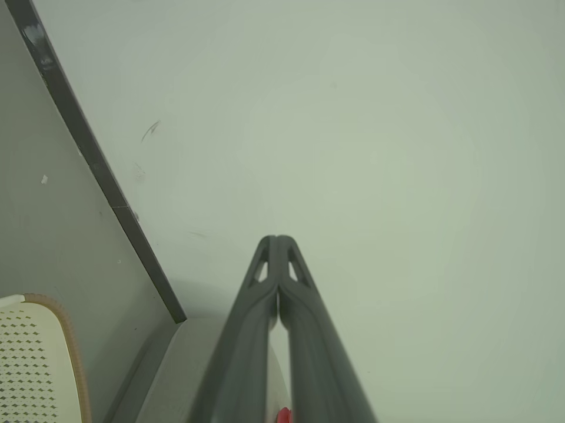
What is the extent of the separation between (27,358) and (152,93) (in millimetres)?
441

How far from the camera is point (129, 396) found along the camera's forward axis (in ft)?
1.941

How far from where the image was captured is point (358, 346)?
836mm

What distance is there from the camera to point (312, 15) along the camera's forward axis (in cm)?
41.7

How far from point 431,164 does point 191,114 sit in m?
0.446

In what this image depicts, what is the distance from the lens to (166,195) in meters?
0.622

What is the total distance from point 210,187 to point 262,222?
136 mm

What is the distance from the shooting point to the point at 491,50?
407 millimetres

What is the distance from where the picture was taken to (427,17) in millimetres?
400

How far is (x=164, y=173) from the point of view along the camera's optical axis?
0.592 metres

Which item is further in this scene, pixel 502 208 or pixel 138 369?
pixel 138 369

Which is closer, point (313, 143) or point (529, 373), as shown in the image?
point (313, 143)

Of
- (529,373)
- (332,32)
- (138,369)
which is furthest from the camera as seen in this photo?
(529,373)

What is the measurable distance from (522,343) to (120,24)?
1138mm

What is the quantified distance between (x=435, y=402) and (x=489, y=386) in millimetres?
178

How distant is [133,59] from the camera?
47.4cm

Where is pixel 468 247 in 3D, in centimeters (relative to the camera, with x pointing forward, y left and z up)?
(59.7, -38.7, -7.5)

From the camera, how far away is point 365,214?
598mm

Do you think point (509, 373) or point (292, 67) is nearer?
point (292, 67)

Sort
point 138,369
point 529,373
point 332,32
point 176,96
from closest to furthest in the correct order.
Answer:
point 332,32 → point 176,96 → point 138,369 → point 529,373

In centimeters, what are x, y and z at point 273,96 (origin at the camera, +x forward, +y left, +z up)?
(48.9, 1.5, 19.8)

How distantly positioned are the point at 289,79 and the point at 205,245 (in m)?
0.421

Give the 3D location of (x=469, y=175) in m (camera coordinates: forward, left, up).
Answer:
(0.518, -0.339, 0.065)
